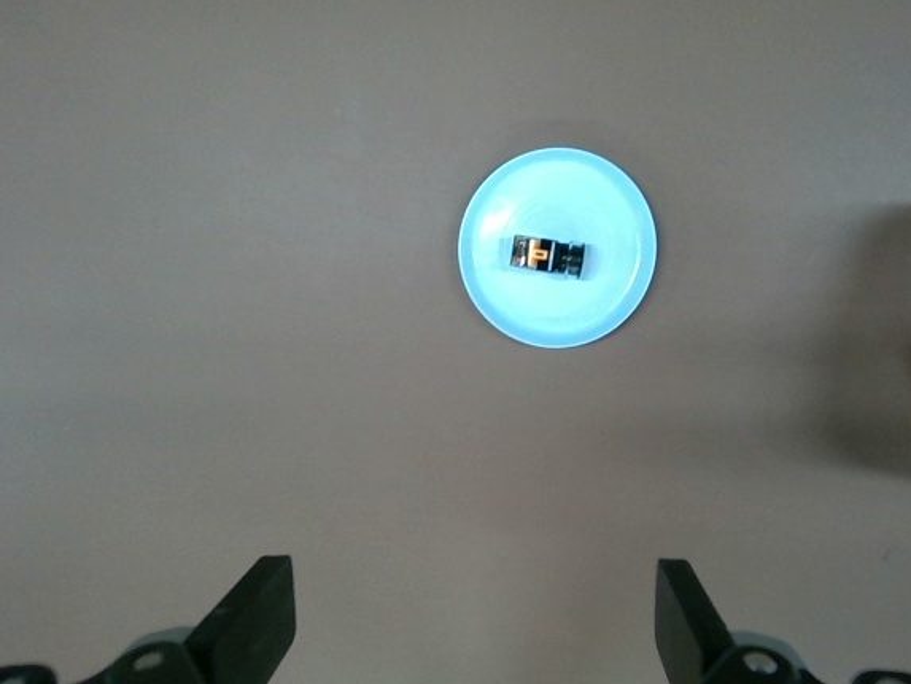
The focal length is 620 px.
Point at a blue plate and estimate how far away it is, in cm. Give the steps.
Position in the image: (563, 194)
Edges: (557, 148), (557, 347)
Apparent size = 347 - 148 = 199 px
Real size: about 18.5 cm
Depth = focal length * real size / apparent size = 620 * 18.5 / 199 = 57.6 cm
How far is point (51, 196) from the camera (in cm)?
63.6
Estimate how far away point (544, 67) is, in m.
0.570
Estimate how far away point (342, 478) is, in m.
0.653
